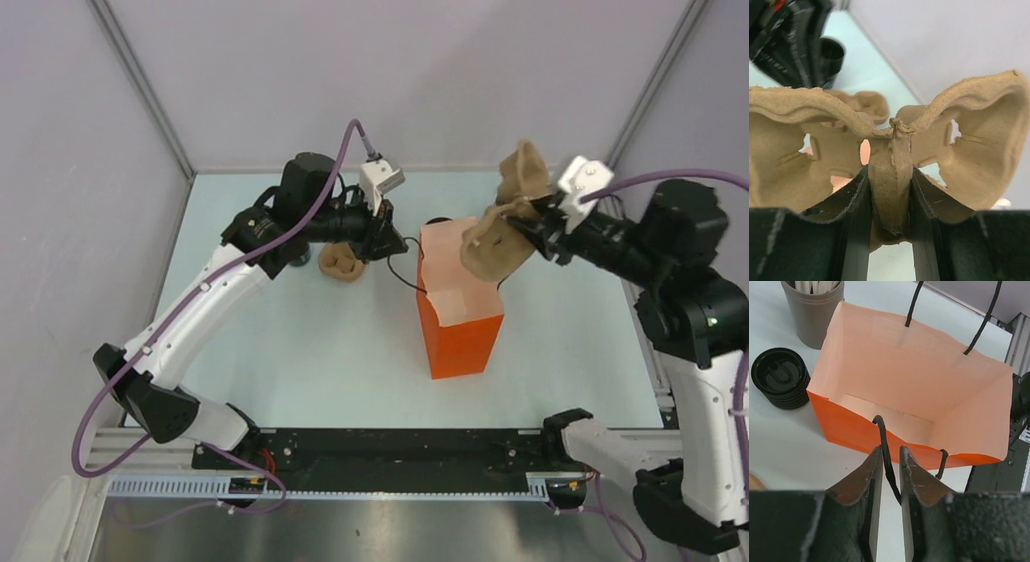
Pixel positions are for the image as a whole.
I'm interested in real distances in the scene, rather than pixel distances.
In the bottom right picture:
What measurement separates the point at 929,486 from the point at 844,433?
26.6cm

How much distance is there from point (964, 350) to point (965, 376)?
0.153 feet

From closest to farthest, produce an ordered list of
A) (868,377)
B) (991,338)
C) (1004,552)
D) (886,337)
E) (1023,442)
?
1. (1004,552)
2. (886,337)
3. (868,377)
4. (1023,442)
5. (991,338)

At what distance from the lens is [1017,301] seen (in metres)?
0.631

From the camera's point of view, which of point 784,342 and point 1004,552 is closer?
point 1004,552

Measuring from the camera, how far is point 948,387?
0.347 metres

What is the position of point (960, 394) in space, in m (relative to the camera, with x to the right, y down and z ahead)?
(0.109, -0.041, 0.353)

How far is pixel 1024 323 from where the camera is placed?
0.651 metres

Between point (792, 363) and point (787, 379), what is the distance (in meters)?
0.032

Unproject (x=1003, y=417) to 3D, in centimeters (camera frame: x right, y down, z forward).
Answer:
(12.4, -0.5, 24.5)

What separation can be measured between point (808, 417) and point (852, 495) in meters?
0.428

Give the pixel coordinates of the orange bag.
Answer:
[879, 433]

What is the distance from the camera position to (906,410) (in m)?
0.484

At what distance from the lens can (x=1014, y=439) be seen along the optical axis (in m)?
0.532

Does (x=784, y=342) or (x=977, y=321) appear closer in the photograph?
(x=784, y=342)

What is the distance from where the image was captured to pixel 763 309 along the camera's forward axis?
1.700ft

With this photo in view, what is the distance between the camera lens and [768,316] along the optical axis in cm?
51.6

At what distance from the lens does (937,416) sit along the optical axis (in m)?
0.464
